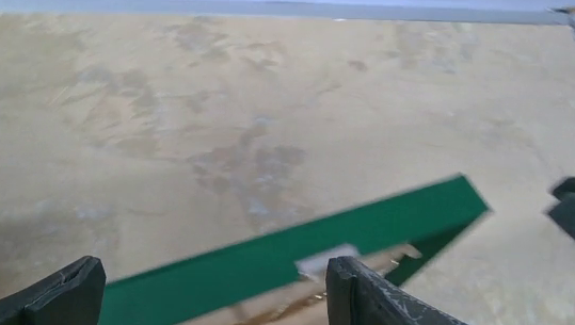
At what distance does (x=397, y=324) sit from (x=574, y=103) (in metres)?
0.734

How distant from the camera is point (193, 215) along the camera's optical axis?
444 millimetres

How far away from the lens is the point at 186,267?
212mm

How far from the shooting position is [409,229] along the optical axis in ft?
0.853

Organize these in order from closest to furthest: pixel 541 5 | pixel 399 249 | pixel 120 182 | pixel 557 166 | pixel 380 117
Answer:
pixel 399 249, pixel 120 182, pixel 380 117, pixel 557 166, pixel 541 5

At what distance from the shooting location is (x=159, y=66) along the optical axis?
49.4cm

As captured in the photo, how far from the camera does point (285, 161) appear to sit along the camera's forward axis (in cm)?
50.3

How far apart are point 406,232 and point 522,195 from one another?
0.411m

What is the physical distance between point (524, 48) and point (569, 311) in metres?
0.376

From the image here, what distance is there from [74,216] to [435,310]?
1.247 ft

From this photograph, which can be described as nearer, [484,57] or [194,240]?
[194,240]

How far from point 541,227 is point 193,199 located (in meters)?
0.433

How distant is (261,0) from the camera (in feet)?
1.930

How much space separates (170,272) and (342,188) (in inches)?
12.93

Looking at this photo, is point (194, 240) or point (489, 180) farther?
point (489, 180)

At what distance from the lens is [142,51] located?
19.43 inches

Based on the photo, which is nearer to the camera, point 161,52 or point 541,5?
point 161,52

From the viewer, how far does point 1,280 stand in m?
0.362

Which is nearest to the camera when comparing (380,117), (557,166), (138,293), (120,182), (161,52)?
(138,293)

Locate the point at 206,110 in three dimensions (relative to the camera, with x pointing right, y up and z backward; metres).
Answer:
(-0.089, 0.056, -0.493)

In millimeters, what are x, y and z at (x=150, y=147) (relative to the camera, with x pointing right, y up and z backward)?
(-139, 15, -455)

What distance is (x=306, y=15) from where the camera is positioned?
1.955ft

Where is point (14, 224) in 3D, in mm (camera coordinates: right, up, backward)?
(-243, -55, -383)
